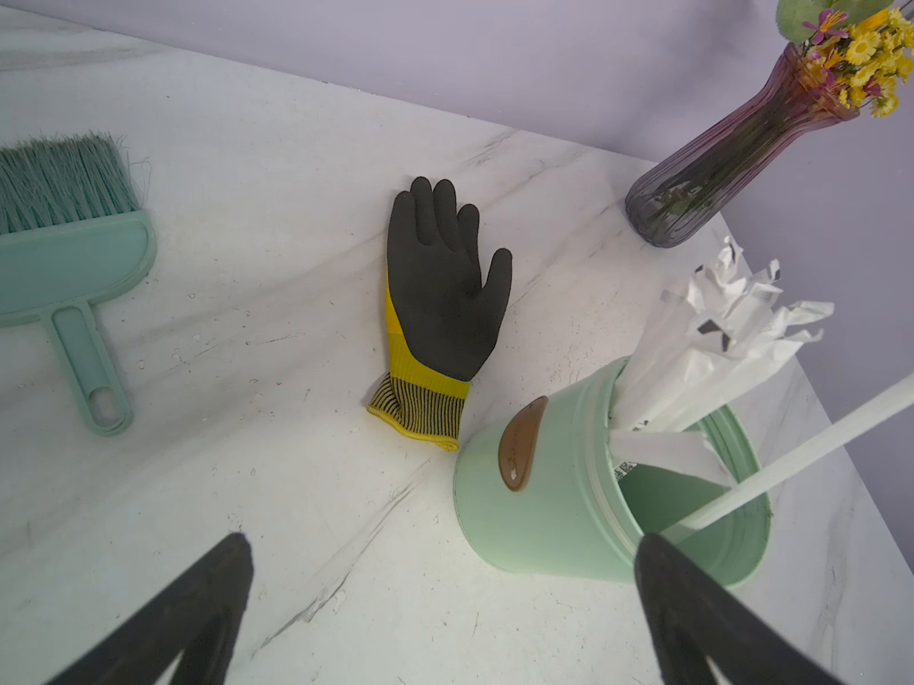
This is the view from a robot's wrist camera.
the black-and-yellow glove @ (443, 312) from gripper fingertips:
24.3 centimetres
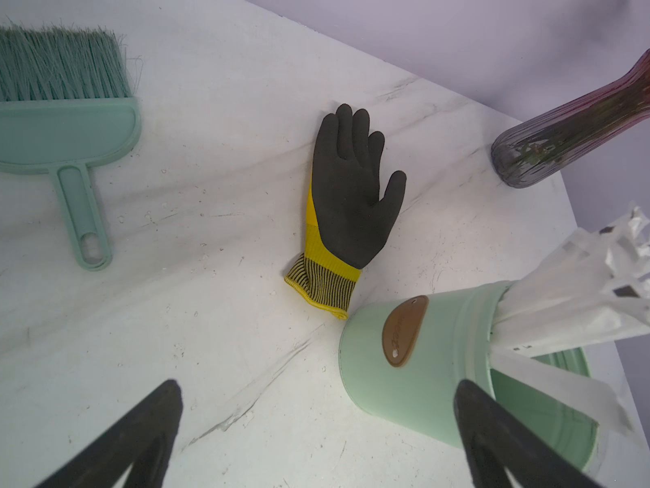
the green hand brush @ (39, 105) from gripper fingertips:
28.5 centimetres
